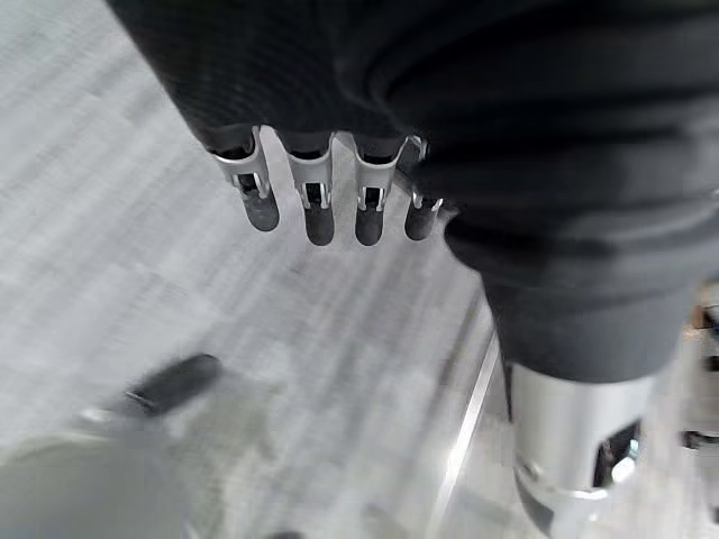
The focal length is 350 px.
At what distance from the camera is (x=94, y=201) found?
57.3 centimetres

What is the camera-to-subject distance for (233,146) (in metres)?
0.112

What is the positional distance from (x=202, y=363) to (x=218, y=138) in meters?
0.541

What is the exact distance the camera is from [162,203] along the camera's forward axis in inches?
23.67

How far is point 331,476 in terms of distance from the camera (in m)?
0.594

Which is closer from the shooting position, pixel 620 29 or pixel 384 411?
pixel 620 29

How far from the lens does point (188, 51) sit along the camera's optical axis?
0.208ft

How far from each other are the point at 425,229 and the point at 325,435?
0.521 m

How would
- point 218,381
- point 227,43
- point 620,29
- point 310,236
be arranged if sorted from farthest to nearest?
point 218,381
point 310,236
point 227,43
point 620,29

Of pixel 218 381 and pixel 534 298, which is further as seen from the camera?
pixel 218 381

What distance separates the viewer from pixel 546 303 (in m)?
0.061

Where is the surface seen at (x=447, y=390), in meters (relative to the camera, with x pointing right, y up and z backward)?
(0.158, -0.197, -0.690)

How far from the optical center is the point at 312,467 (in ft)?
1.927

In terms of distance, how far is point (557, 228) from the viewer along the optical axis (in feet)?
0.183

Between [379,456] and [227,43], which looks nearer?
[227,43]

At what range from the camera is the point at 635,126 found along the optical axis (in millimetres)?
45

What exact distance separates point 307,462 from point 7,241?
57.0 centimetres

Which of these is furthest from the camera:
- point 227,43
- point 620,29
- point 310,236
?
point 310,236

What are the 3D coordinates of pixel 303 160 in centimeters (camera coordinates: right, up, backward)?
(-2.4, 5.0, -13.5)

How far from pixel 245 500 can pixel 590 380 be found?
0.616 m

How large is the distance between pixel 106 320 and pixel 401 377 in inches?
19.46

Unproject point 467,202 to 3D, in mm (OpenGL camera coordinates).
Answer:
(18, 15, -62)

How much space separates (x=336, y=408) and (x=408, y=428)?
142 mm
